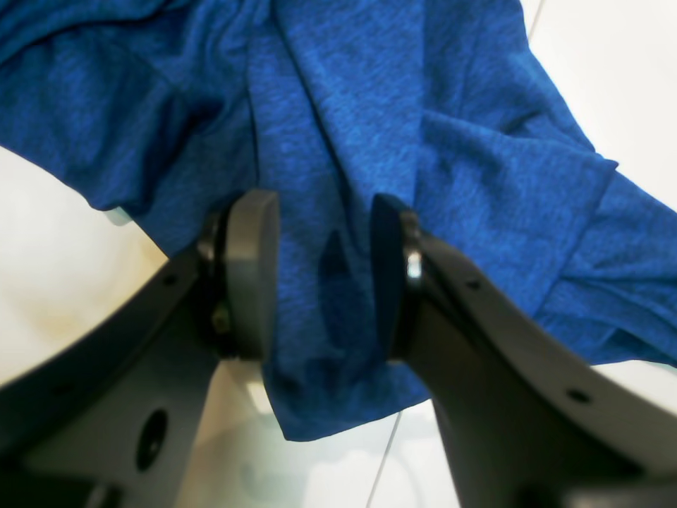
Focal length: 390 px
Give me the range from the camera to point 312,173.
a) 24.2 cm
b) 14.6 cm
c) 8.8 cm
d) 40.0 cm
b
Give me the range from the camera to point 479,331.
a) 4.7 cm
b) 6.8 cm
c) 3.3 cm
b
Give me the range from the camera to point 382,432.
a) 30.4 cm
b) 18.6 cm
b
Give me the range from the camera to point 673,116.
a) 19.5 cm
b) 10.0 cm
a
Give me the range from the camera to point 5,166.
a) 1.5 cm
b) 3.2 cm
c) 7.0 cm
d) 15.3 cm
d
